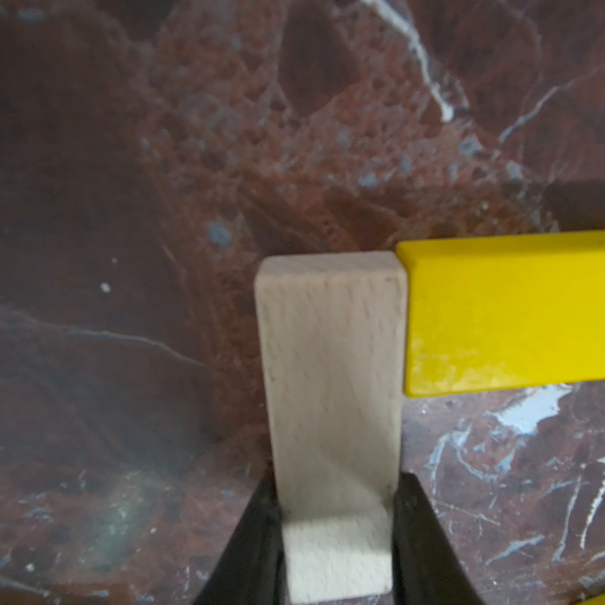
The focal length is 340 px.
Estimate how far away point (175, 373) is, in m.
0.08
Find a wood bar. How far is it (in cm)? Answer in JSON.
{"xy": [333, 377], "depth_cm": 6.9}
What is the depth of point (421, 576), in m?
0.06
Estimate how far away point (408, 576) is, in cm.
6.7
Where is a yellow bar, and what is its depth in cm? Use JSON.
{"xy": [592, 308], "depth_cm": 7.0}
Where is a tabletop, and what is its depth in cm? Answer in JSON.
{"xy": [67, 209], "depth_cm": 6.7}
